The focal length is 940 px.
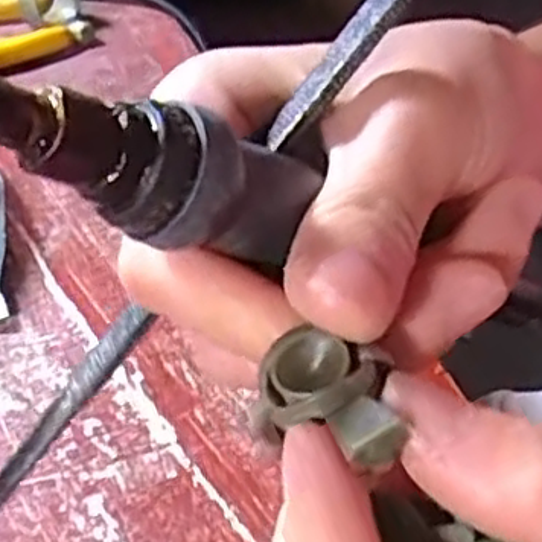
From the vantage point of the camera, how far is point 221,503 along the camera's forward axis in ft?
0.719

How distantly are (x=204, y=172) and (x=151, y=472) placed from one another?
108 mm

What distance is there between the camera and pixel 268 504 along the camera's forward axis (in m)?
0.219

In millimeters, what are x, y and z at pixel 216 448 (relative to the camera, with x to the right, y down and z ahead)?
(-14, 44, 231)

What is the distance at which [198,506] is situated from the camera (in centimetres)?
21.8

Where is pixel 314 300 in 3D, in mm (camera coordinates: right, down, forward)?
(6, 4, 138)

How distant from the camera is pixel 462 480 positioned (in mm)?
128

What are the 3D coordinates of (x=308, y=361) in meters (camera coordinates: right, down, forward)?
(0.005, 0.013, 0.139)

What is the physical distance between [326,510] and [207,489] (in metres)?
0.104

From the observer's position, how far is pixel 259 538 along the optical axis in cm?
21.3

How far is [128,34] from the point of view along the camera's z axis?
38.6 centimetres

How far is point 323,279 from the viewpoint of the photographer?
13.7 cm

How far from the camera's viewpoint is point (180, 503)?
219mm

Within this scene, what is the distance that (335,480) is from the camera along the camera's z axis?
4.92 inches

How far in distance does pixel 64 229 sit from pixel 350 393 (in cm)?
17.6

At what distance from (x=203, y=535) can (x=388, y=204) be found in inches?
3.87

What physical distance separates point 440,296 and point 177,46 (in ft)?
0.806
